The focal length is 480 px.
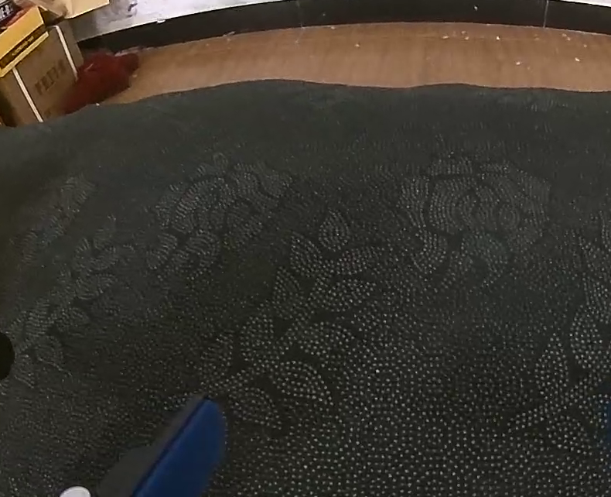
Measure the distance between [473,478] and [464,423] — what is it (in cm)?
2.6

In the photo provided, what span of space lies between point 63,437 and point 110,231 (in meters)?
0.142

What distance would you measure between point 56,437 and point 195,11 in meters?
1.580

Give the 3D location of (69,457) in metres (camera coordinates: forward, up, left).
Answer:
(0.212, -0.105, 0.132)

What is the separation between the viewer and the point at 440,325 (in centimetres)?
21.8

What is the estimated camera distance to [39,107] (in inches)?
51.66

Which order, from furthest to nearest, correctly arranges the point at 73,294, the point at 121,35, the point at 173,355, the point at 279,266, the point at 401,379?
1. the point at 121,35
2. the point at 73,294
3. the point at 279,266
4. the point at 173,355
5. the point at 401,379

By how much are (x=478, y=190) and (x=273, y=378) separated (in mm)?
160

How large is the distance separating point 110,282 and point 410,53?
1.195 metres

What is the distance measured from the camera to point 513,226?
0.246 m

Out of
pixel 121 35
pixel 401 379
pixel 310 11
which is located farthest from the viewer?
pixel 121 35

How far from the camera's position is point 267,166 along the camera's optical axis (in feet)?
1.043

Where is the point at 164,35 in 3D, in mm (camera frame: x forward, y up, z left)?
(1562, 760, 552)

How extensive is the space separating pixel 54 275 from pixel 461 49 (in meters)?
1.250

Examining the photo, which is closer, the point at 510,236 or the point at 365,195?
the point at 510,236

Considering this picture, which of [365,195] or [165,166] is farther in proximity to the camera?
[165,166]

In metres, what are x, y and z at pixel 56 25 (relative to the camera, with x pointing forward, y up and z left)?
(1.282, 0.714, 0.864)

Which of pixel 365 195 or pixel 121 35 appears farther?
pixel 121 35

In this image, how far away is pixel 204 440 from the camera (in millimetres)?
106

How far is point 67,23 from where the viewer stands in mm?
1339

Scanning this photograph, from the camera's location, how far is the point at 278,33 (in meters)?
1.460

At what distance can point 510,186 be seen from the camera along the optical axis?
0.266 meters

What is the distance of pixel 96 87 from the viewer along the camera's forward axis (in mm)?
1390
